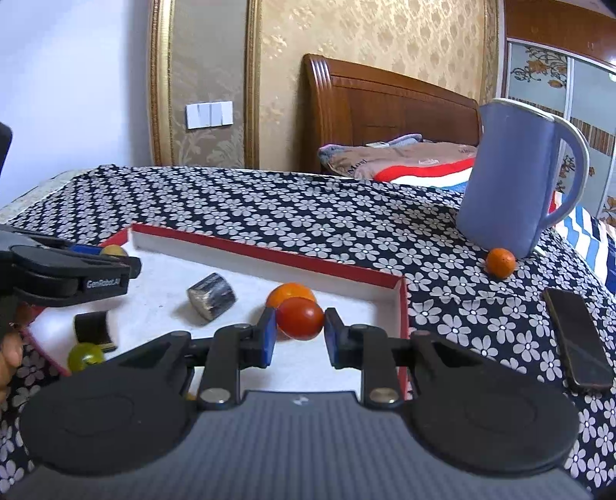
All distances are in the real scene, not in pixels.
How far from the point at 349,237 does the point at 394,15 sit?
1593 millimetres

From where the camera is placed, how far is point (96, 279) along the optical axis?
12.6 centimetres

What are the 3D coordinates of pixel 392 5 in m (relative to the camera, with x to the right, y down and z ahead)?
(0.530, -1.354, 1.142)

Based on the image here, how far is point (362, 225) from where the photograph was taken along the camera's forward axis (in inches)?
16.36

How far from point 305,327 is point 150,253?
0.858ft

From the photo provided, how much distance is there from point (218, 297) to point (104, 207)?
388 millimetres

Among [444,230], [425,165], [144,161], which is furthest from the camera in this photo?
[425,165]

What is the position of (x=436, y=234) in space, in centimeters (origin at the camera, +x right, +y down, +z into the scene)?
(21.1, -1.3, 40.6)

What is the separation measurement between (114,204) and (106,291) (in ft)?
1.36

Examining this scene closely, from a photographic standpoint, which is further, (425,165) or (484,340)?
(425,165)

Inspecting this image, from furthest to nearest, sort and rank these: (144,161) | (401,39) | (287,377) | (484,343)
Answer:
1. (401,39)
2. (144,161)
3. (484,343)
4. (287,377)

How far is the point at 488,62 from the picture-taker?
182.4 centimetres

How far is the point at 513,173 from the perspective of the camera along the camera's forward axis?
1.064 ft

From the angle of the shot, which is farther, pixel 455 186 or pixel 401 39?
pixel 401 39

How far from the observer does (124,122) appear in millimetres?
840

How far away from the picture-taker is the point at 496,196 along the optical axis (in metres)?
0.35

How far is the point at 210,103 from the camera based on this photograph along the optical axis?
36.08 inches

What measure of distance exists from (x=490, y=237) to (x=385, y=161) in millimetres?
739

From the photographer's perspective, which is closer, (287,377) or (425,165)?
(287,377)

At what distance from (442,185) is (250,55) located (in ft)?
3.07

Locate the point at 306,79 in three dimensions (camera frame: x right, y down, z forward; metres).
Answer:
(0.033, -0.722, 1.123)

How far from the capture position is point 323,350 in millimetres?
220

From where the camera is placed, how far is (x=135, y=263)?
0.633ft
